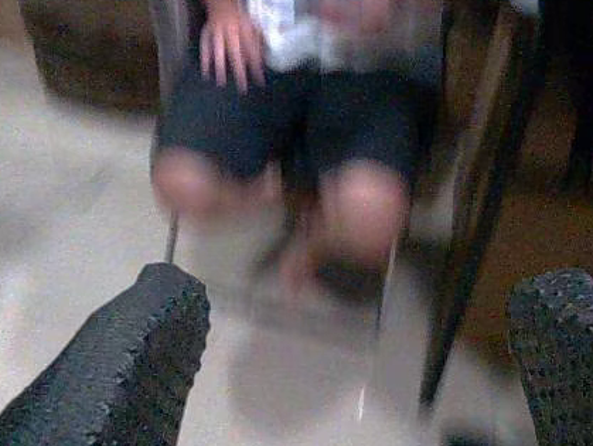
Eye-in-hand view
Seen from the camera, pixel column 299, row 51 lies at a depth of 90.3 cm.
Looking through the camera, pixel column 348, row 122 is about 84.9 cm away.
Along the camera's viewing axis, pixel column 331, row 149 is 85.6 cm out.
